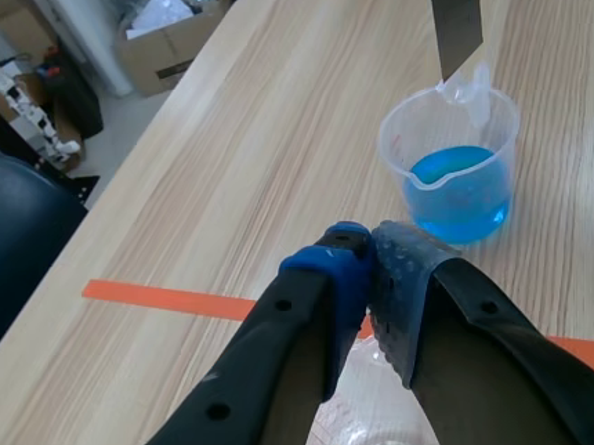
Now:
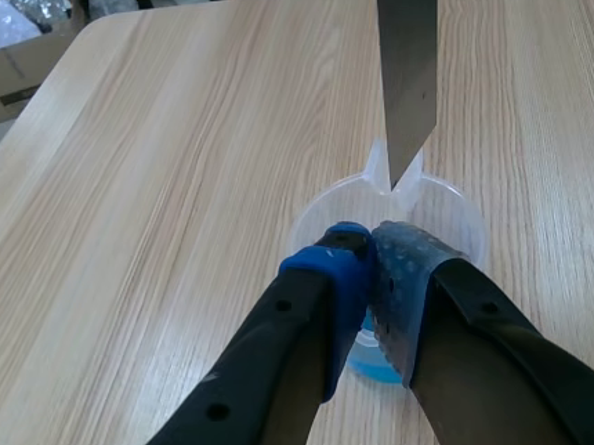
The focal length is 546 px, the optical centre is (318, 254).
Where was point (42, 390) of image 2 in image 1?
[204, 248]
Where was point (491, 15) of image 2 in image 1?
out of view
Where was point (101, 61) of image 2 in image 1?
[249, 25]
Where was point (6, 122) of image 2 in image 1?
[160, 94]
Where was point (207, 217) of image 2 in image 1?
[325, 137]
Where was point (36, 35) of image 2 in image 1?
[189, 16]
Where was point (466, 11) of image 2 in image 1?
out of view
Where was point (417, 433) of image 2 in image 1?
hidden
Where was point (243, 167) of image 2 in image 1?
[355, 101]
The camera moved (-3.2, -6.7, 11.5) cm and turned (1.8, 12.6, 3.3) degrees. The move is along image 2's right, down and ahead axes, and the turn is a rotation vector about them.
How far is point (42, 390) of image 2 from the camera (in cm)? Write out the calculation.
Match in image 1: (204, 248)
Lens distortion: small
With the camera's turn undone = (204, 248) rotated by (-1.8, -12.6, -3.3) degrees = (71, 276)
Parallax in y = 276 - 390 = -114 px
Pixels from centre = 276 - 254 = 22 px
Depth = (focal length * move down - pixels from centre * move ahead) / parallax = (546 * (-6.7) - 22 * 11.5) / (-114) = (-3658.2 - 253) / (-114) = -3911.2 / (-114) = 34.3 cm
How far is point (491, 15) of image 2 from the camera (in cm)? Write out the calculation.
Match in image 1: out of view, so can't triangulate
Estimated depth: about 50.8 cm
